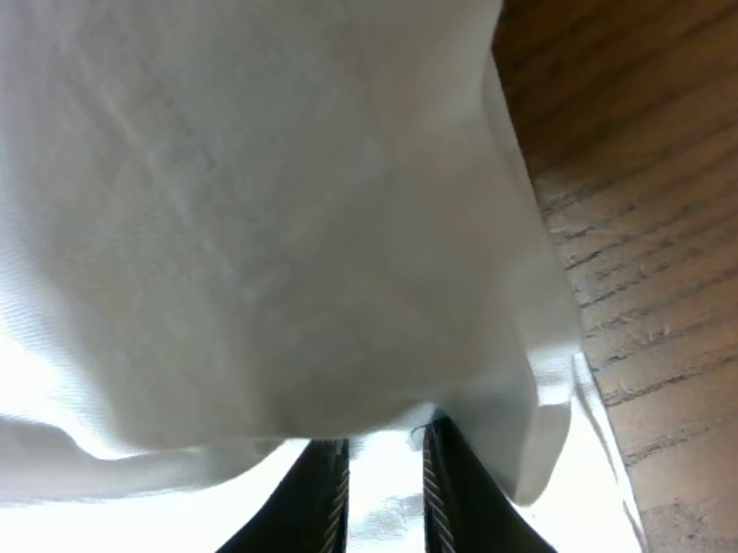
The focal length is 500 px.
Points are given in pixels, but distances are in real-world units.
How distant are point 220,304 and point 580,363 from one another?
0.203 ft

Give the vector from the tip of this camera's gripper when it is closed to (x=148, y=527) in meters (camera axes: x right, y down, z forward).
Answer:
(-0.056, 0.026, 0.026)

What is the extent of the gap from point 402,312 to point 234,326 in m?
0.028

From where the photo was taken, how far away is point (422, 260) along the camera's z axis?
0.076 metres

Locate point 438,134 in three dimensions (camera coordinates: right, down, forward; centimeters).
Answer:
(0.9, -1.9, 6.6)

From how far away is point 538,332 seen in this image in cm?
8.3

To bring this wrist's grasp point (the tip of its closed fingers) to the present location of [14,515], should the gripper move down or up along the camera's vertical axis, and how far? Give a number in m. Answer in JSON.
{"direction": "down", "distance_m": 0.022}

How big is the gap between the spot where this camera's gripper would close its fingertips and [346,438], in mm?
11

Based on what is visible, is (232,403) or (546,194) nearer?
(546,194)

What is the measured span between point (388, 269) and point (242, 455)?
0.172ft

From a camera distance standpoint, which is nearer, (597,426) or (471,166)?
(471,166)

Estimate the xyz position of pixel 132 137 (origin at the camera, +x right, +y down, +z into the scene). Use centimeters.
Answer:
(-3.2, -1.9, 6.9)

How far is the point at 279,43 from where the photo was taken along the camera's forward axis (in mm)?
61

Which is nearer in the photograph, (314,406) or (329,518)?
(329,518)

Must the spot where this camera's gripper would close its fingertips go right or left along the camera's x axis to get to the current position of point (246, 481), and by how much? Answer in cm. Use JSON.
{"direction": "left", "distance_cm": 2.9}

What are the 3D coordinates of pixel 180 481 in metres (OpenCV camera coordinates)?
(-0.040, 0.044, 0.108)

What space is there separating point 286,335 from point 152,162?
0.112ft

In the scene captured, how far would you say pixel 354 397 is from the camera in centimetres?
9.0

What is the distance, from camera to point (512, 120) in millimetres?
65

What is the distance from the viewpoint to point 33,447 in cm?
10.5

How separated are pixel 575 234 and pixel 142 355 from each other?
0.075 meters

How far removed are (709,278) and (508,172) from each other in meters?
0.037

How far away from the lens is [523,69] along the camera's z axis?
6.2cm

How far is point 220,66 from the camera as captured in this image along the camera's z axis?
6.3cm

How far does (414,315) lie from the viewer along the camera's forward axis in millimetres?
81
